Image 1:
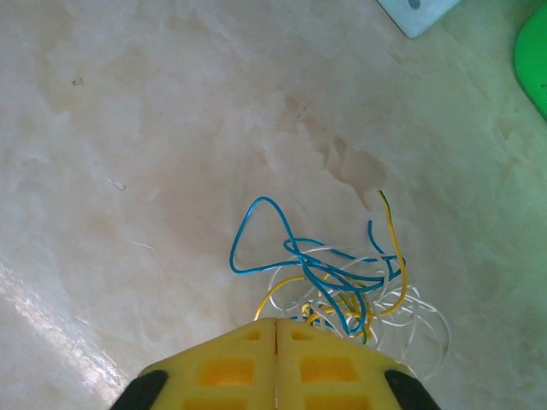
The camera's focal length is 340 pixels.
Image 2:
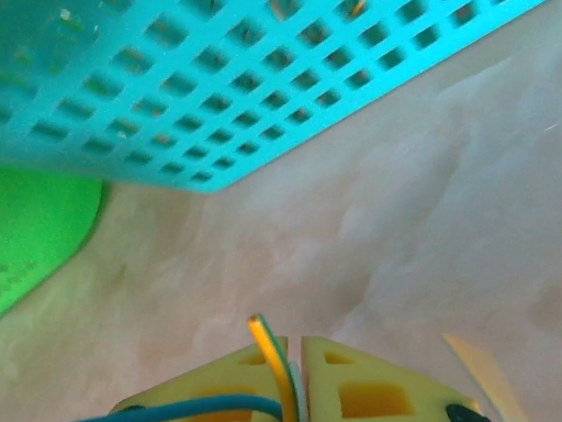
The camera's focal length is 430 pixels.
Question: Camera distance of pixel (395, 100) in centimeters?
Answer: 13.8

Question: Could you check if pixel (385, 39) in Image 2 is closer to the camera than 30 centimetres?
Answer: Yes.

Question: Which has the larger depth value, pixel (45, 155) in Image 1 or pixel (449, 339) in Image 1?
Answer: pixel (449, 339) in Image 1

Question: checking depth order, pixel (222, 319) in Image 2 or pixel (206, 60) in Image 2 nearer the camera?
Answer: pixel (206, 60) in Image 2

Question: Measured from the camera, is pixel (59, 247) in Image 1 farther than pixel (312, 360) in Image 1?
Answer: Yes.

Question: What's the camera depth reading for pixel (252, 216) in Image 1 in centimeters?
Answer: 18.0

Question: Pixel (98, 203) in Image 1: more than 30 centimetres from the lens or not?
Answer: No.

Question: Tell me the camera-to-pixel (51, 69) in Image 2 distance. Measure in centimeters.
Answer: 8.5

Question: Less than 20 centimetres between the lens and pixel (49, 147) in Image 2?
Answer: Yes.

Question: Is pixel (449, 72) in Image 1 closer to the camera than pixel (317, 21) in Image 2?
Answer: No.

